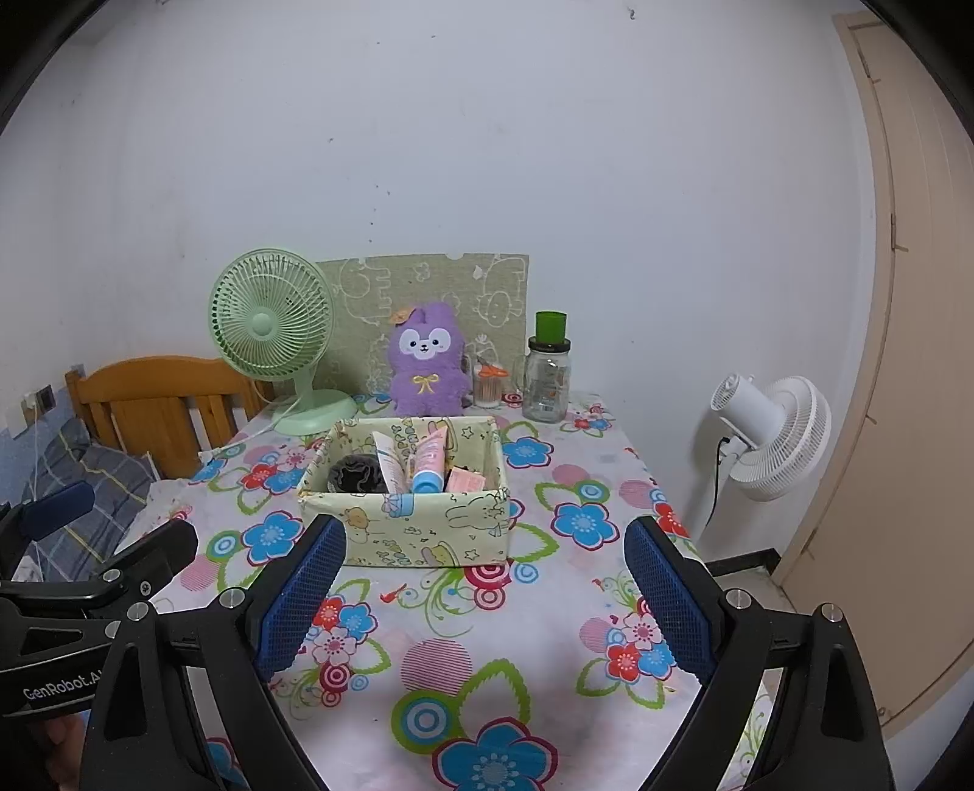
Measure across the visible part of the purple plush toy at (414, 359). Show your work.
True size ≈ 12.9 cm
Edges: (389, 361), (461, 358)
Apparent size = √((461 - 389)² + (361 - 358)²) = 72 px
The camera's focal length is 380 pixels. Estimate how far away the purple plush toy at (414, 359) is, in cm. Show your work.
Depth = focal length · true size / apparent size = 380 · 12.9 / 72 = 68.1 cm
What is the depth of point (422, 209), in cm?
62.2
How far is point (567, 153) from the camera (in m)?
0.57
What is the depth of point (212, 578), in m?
0.31
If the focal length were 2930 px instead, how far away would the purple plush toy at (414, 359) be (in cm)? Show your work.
Depth = focal length · true size / apparent size = 2930 · 12.9 / 72 = 525.0 cm
